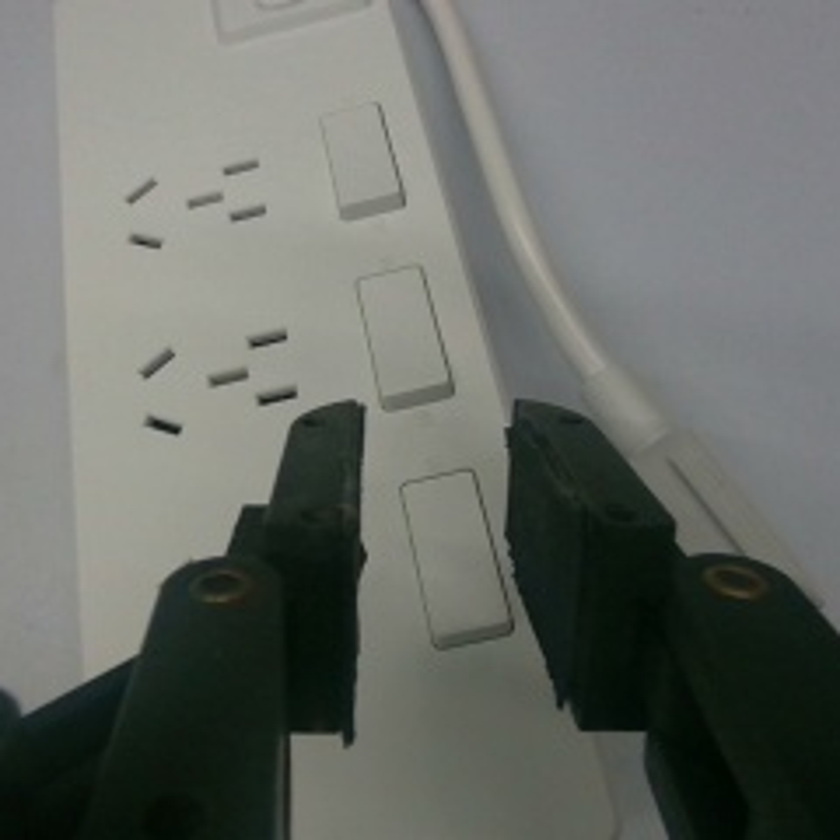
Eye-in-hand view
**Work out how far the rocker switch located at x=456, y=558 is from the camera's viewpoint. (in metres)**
0.131 metres

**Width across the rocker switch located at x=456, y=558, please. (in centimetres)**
1.3 centimetres

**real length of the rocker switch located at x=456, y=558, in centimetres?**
2.9 centimetres

